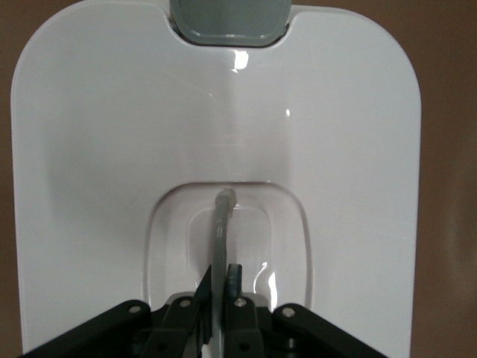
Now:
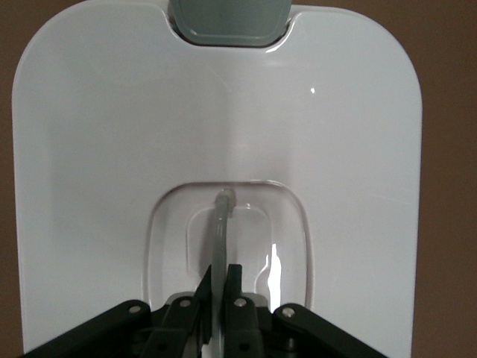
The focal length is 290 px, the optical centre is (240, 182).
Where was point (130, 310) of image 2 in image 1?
on the gripper
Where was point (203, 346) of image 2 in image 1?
on the gripper
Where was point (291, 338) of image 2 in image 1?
on the gripper
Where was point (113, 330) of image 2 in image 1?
on the gripper
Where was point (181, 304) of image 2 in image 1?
on the gripper
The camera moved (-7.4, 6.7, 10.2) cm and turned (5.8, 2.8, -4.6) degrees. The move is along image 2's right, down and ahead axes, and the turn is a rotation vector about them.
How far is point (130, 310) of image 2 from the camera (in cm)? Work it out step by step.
In image 1: it moves with the camera, so can't triangulate
Estimated depth ≈ 11.1 cm
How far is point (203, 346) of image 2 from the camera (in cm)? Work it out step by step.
In image 1: it moves with the camera, so can't triangulate
Estimated depth ≈ 12.4 cm
